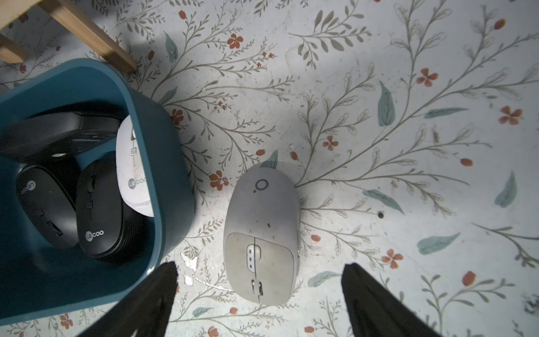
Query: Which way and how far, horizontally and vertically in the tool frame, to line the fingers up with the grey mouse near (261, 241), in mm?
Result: 2 to the left, then 21 down
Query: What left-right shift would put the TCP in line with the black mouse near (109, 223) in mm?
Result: 142 to the left
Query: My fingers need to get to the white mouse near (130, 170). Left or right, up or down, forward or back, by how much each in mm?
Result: 118 to the left, then 10 up, then 84 forward
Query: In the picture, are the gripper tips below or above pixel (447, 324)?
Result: above
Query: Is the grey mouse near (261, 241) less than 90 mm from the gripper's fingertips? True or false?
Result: true
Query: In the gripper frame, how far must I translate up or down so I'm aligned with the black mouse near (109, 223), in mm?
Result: 35 down
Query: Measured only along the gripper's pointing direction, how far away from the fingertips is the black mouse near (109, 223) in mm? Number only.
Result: 70
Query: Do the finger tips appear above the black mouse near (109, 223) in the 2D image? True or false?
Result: false
